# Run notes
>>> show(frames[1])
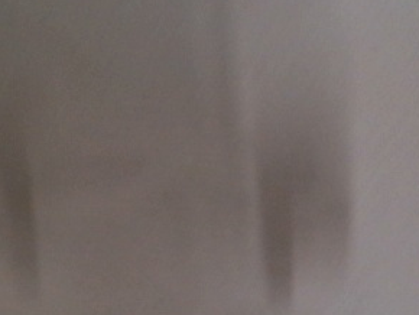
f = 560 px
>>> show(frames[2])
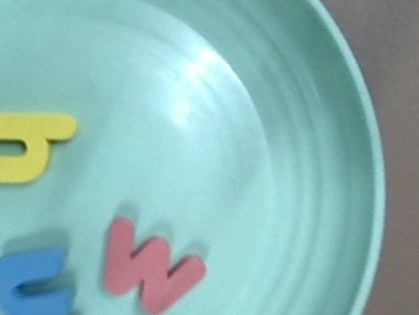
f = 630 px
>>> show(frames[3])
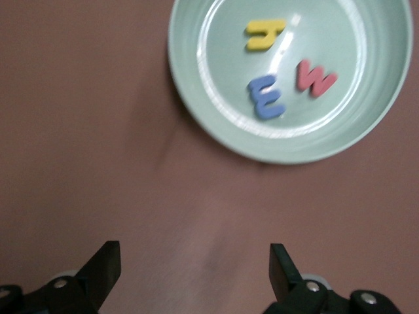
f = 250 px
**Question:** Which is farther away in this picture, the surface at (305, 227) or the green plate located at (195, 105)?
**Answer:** surface at (305, 227)

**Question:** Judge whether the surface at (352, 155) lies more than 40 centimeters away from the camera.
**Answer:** No.

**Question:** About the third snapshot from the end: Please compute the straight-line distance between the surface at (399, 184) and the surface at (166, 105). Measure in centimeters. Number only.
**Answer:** 8.8

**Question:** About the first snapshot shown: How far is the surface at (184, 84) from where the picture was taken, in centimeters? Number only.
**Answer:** 20.4

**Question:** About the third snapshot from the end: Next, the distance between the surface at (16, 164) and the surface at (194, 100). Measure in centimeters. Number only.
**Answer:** 7.0

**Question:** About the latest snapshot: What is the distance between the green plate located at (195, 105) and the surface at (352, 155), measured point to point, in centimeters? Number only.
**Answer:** 15.6

